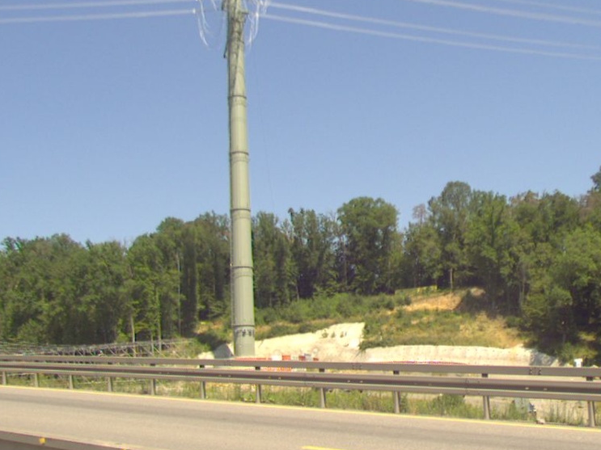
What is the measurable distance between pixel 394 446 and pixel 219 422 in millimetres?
4468

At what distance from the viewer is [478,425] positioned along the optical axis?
40.7 feet

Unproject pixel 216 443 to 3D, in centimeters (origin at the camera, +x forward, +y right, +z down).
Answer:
(1103, -116, 296)

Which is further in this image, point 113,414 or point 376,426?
point 113,414

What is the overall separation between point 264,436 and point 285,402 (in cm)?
622

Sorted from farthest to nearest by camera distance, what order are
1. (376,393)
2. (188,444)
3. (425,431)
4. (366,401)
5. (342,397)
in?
(342,397)
(366,401)
(376,393)
(425,431)
(188,444)

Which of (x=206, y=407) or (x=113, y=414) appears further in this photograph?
(x=206, y=407)

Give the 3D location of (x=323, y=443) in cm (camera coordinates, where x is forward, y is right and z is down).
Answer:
(1091, 32, 295)

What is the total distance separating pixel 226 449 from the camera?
1055cm

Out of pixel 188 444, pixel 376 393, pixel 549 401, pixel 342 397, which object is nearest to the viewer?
pixel 188 444

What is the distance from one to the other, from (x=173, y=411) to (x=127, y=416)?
3.54 feet

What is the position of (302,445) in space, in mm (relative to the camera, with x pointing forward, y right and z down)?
(10734, 29, 2912)

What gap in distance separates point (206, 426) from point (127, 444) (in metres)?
2.36

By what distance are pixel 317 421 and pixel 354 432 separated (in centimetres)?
180

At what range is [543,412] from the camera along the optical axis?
13684mm

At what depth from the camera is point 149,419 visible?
575 inches

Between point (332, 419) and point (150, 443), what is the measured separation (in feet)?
12.2

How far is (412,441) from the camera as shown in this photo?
10.9 meters

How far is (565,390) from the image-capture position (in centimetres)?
1232

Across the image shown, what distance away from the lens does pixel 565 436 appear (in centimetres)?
1091

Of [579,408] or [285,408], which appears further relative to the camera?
[285,408]

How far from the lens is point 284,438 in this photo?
11537 mm

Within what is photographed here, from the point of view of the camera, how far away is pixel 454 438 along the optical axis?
11033 millimetres
